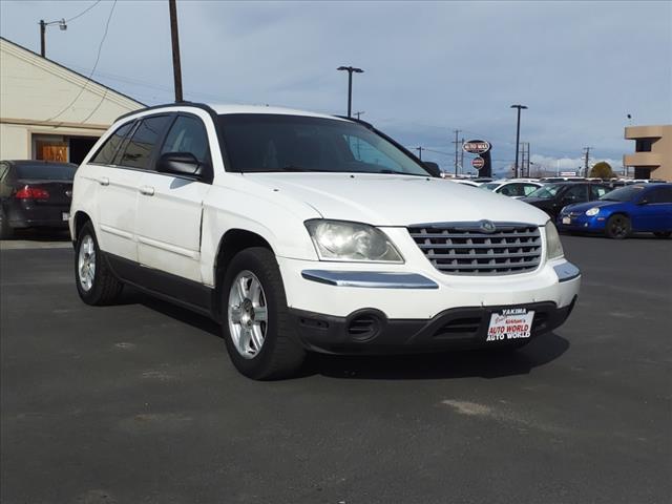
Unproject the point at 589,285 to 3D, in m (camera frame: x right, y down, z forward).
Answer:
(3.08, 0.40, 8.95)

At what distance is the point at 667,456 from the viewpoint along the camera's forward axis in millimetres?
3461

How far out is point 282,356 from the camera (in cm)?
423

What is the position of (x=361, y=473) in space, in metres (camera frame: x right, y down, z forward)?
(0.11, 0.96, 3.20)

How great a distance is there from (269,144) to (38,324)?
251 cm

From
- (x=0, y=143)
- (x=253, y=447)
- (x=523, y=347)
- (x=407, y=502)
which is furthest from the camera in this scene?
(x=0, y=143)

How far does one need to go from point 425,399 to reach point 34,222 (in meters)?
10.2

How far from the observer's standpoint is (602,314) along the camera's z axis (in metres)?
6.96

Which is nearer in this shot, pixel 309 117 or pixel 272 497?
pixel 272 497

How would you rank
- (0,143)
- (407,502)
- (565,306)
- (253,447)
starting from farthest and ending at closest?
(0,143), (565,306), (253,447), (407,502)

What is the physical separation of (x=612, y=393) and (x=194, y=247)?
281 centimetres

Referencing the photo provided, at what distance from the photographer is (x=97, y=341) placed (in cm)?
548

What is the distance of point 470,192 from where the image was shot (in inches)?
190

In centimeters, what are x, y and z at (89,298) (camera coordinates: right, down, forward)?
(-228, 43, 682)

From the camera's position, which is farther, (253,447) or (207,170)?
(207,170)

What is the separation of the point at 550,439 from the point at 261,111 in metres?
3.28

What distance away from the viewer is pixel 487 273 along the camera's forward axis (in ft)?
13.6

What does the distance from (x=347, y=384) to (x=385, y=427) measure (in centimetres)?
73

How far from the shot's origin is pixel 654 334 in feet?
20.0

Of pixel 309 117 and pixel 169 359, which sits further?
pixel 309 117

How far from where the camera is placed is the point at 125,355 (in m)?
5.10

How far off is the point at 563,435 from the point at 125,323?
3.76 m

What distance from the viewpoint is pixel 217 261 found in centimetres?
474
